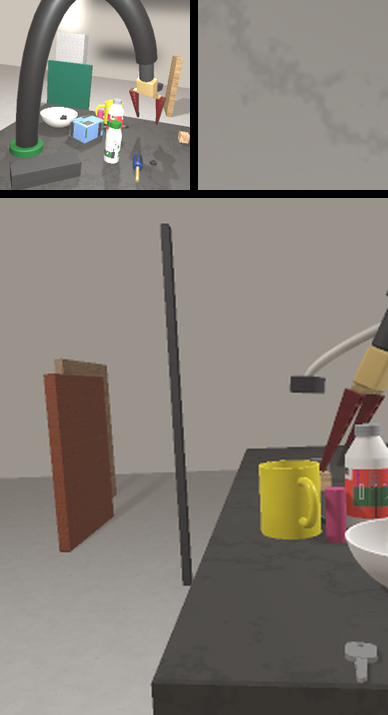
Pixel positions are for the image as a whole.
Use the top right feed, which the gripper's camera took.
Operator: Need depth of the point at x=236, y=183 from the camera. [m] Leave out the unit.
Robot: 0.159
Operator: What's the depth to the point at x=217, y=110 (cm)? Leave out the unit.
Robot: 15.9
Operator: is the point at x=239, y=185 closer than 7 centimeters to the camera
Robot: no
